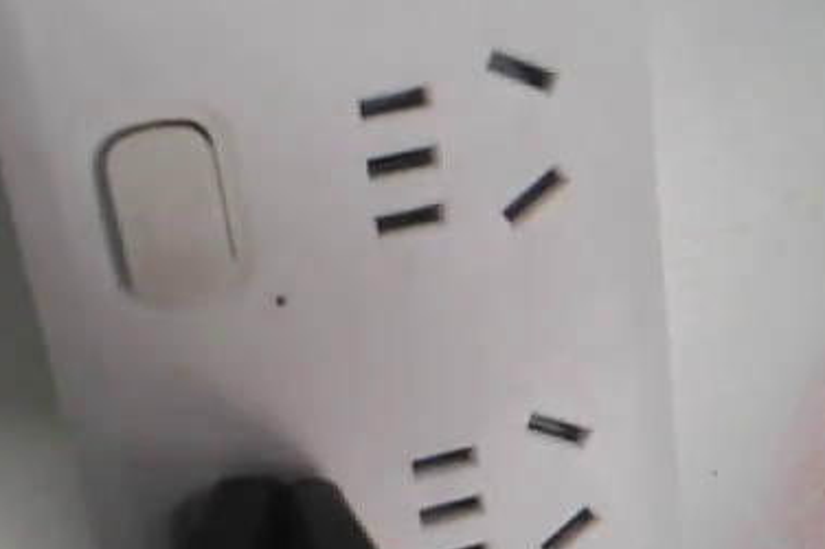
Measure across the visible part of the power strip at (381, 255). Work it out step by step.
Real span ≈ 6.7 cm
Edges: (34, 281), (658, 236)
Span in the image = √((658 − 34)² + (281 − 236)²) = 626 px
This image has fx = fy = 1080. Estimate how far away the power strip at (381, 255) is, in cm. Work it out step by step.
Distance = focal length × real span ÷ span in the image = 1080 × 6.7 ÷ 626 = 11.6 cm
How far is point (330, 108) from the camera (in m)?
0.107
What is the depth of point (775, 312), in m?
0.143
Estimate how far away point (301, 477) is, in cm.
12.0
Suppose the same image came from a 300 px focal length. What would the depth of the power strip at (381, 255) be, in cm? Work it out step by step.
Distance = focal length × real span ÷ span in the image = 300 × 6.7 ÷ 626 = 3.2 cm
